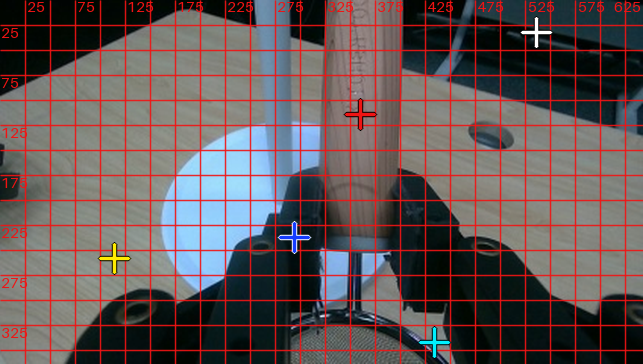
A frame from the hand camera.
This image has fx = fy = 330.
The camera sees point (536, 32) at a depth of 173.0cm.
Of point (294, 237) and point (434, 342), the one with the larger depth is point (434, 342).
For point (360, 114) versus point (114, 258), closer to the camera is point (360, 114).
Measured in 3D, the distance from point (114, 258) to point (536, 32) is 213.8cm.
